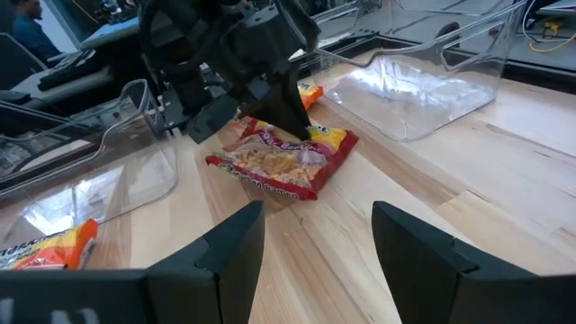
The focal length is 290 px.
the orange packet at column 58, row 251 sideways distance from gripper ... Left 24.5 cm
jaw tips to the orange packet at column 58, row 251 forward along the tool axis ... 14.6 cm
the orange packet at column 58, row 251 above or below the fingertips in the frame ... Below
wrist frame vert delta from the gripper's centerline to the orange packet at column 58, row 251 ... Down 13.1 cm
